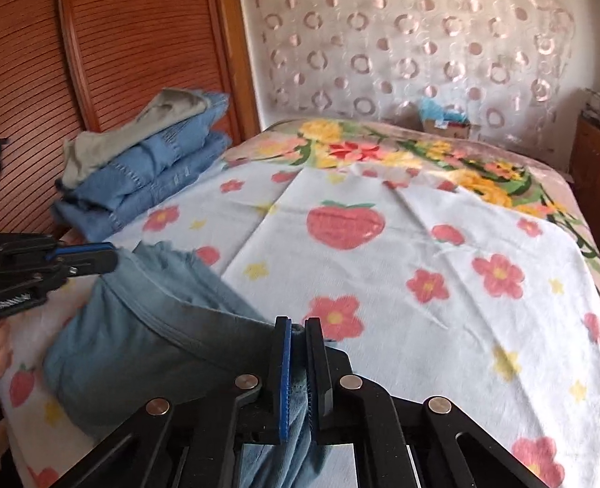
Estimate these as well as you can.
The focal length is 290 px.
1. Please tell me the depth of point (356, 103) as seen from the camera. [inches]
Looking through the camera, point (356, 103) is about 74.8 in away.
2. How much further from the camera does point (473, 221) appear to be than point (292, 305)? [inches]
Point (473, 221) is farther from the camera than point (292, 305) by 2.5 in.
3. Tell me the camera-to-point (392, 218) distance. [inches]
Point (392, 218) sits 11.6 in from the camera.
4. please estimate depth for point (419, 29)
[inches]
Point (419, 29) sits 54.5 in from the camera.
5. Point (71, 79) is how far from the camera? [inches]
From the lens, point (71, 79) is about 21.9 in away.
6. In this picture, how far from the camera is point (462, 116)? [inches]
The camera sees point (462, 116) at a depth of 61.7 in.
